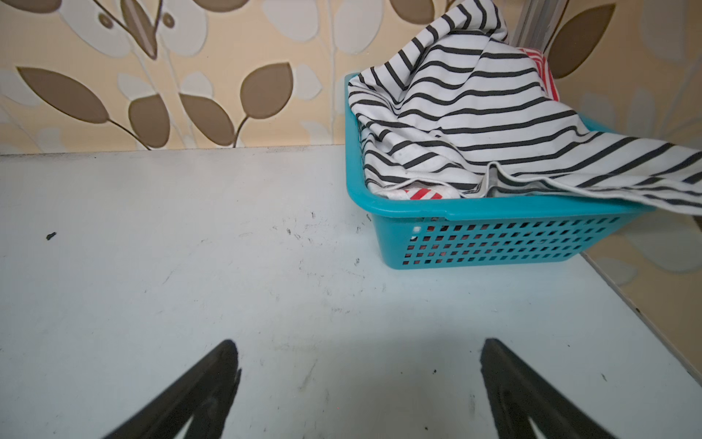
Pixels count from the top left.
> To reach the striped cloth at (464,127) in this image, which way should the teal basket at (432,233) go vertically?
Up
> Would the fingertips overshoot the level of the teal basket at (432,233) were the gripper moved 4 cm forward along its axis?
No
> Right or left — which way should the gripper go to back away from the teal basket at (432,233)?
Left
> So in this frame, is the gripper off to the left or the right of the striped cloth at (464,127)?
Left
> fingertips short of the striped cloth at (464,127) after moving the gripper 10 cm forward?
Yes
